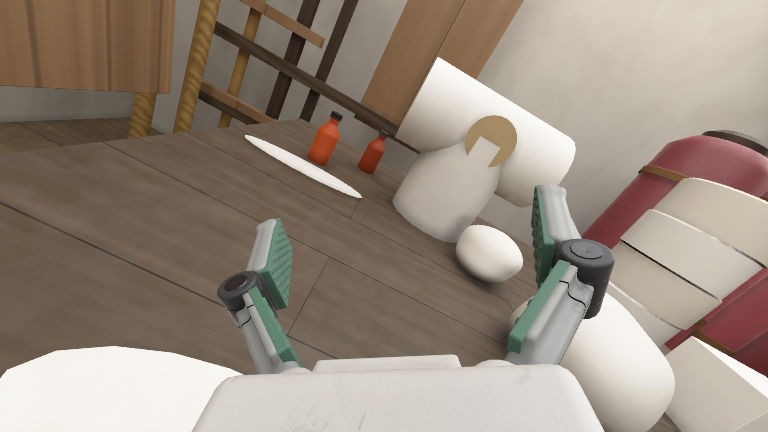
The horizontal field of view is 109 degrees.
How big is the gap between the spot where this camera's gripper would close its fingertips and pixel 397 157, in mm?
1870

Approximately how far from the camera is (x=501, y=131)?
697 mm

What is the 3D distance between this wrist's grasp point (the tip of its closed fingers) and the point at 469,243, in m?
0.592

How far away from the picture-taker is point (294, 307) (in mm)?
356

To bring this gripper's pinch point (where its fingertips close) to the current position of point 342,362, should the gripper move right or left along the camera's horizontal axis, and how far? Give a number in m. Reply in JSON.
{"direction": "left", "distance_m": 0.020}

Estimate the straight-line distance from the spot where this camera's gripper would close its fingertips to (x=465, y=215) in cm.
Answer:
68.1

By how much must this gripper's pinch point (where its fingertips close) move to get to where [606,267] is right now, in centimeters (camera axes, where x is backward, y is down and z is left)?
(7.0, 1.4, -6.1)

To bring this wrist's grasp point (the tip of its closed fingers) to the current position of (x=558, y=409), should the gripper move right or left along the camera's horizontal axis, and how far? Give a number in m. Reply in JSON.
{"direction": "right", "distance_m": 0.019}

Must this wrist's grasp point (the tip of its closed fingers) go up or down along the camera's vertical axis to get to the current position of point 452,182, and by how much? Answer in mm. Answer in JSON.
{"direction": "up", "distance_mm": 94}

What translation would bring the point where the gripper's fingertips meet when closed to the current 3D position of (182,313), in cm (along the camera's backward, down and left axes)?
(-12.3, 9.6, 21.4)

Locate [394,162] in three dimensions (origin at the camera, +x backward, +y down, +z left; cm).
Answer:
(-199.4, -38.5, -7.5)

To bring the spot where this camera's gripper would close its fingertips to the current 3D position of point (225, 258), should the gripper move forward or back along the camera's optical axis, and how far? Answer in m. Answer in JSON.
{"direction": "forward", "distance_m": 0.209}

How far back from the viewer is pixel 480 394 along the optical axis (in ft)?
0.167

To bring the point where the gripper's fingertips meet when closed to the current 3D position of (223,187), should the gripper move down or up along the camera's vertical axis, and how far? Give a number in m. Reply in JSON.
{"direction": "up", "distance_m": 0.054}

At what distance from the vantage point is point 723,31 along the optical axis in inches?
61.46

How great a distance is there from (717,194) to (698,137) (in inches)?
32.29

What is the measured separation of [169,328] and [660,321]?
1165 mm

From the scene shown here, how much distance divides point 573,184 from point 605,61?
75.8 cm

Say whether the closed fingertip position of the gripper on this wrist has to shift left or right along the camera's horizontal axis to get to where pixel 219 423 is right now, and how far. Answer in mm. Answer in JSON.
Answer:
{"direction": "left", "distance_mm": 43}

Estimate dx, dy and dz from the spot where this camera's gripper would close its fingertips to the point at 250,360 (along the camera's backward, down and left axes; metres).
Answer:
(-0.117, 0.141, 0.143)
